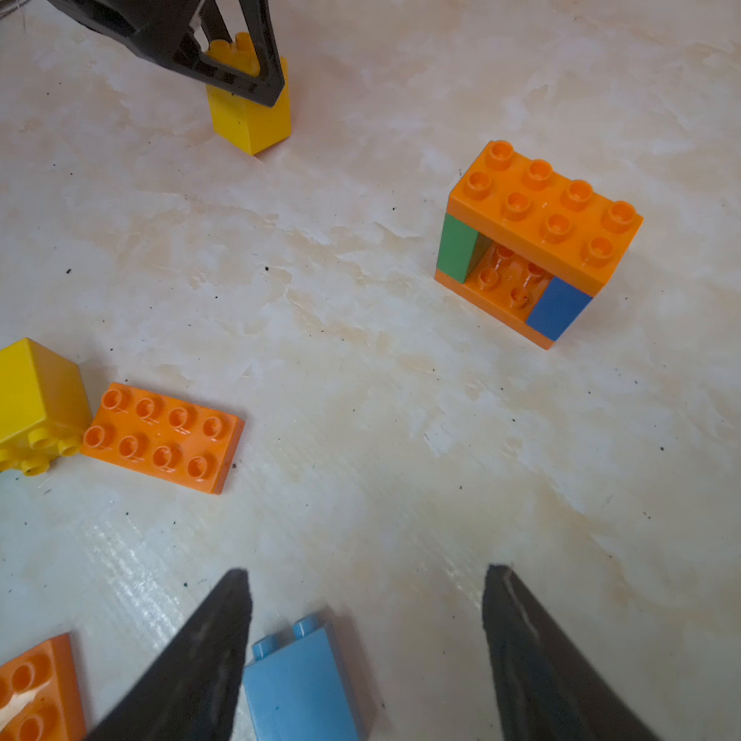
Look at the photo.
Measured from the fingertips, the orange brick @ [168, 438] is 12 cm away.
The distance from the fingertips to the yellow lego brick @ [24, 415] is 15 cm.
